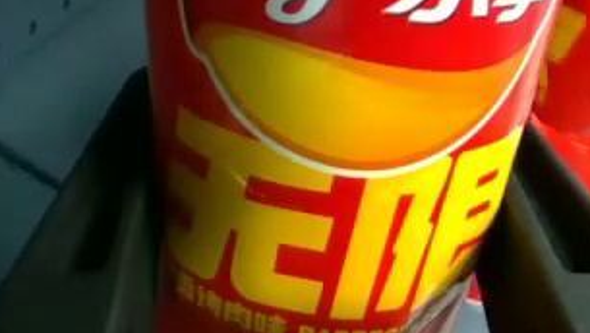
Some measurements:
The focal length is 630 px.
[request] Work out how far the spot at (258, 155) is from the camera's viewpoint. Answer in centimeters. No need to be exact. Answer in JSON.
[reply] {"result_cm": 8}
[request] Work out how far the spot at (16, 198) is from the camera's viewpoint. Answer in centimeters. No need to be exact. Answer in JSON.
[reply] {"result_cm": 26}
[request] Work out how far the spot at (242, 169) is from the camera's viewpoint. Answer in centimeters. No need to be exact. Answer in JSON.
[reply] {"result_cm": 8}
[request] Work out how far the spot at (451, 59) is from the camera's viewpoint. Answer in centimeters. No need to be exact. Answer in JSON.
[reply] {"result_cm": 7}
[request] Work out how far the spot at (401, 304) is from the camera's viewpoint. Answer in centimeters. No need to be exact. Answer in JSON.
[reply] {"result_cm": 9}
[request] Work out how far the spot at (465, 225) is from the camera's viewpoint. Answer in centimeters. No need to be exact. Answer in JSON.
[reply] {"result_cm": 9}
